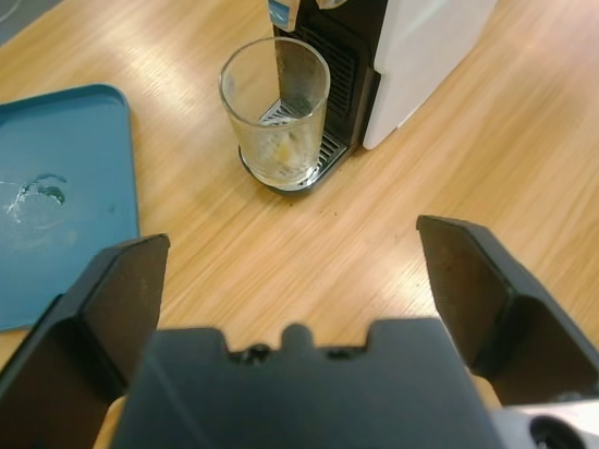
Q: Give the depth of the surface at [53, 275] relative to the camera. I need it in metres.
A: 0.280 metres
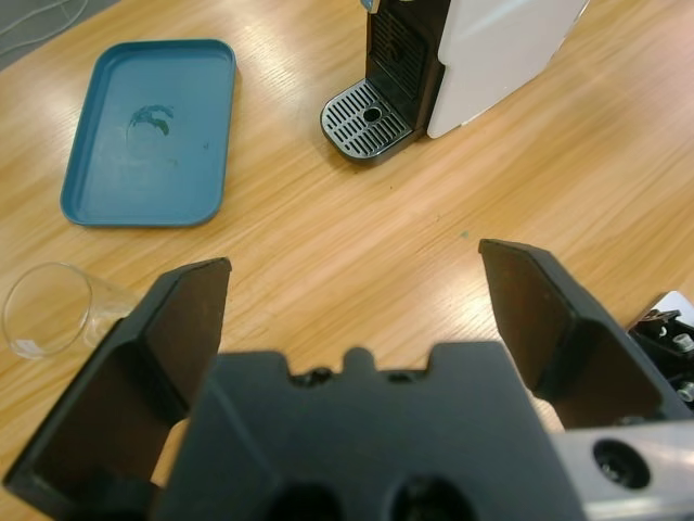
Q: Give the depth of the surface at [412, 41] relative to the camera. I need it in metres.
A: 0.259 metres
